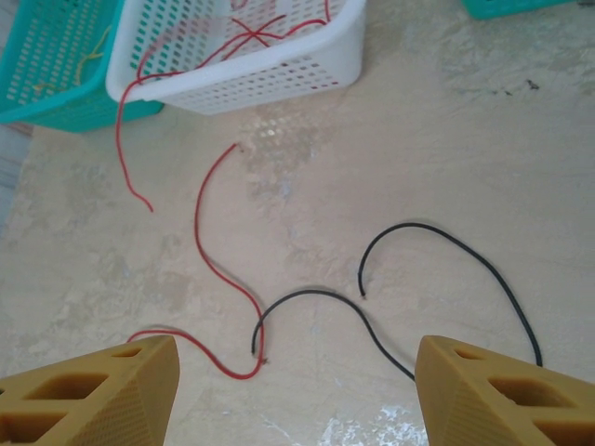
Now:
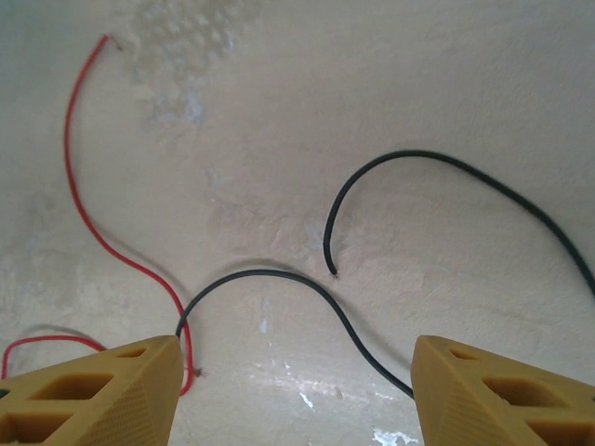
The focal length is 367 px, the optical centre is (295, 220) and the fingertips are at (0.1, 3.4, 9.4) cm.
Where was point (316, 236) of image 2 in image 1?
[354, 272]
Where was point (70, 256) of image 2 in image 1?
[185, 277]
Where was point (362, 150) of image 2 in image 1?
[386, 221]
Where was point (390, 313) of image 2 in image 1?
[397, 323]
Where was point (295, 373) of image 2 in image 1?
[331, 363]
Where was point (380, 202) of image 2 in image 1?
[395, 253]
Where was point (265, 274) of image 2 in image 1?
[318, 294]
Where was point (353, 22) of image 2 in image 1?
[386, 150]
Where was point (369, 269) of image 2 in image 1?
[386, 294]
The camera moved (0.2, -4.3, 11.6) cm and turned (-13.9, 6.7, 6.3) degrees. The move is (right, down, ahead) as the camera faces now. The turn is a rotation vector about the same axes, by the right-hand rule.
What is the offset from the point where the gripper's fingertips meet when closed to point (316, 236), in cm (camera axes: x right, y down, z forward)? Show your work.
Same point in image 1: (354, 272)
Lens distortion: small
Without the rotation = (354, 272) rotated by (13.9, -6.7, -6.3) degrees = (311, 178)
Shift in y = 178 - 236 = -58 px
Pixels from centre = 178 - 220 = -42 px
Depth = (focal length * move down - pixels from centre * move ahead) / shift = (367 * (-4.3) - (-42) * 11.6) / (-58) = (-1578.1 - (-487.2)) / (-58) = -1090.9 / (-58) = 18.8 cm
Right of the camera = (x - centre x) * depth / focal length = (316 - 295) * 18.8 / 367 = 1.1 cm
Down from the camera = (y - centre y) * depth / focal length = (236 - 220) * 18.8 / 367 = 0.8 cm
Offset = (right, down, depth) - fingertips = (1.1, 0.8, 18.8) - (0.1, 3.4, 9.4) = (1.0, -2.6, 9.4) cm
Between the fingers? no
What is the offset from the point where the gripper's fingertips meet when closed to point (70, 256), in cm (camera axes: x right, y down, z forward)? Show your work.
Same point in image 1: (185, 277)
Lens distortion: small
Without the rotation = (185, 277) rotated by (13.9, -6.7, -6.3) degrees = (140, 203)
Shift in x = 140 - 70 = 70 px
Pixels from centre = 140 - 295 = -155 px
Depth = (focal length * move right - pixels from centre * move ahead) / shift = (367 * 0.2 - (-155) * 11.6) / 70 = (73.4 - (-1798)) / 70 = 1871.4 / 70 = 26.7 cm
Right of the camera ~ -16.5 cm
Down from the camera ~ 2.7 cm
Offset = (right, down, depth) - fingertips = (-16.5, 2.7, 26.7) - (0.1, 3.4, 9.4) = (-16.6, -0.7, 17.3) cm
Between the fingers? no
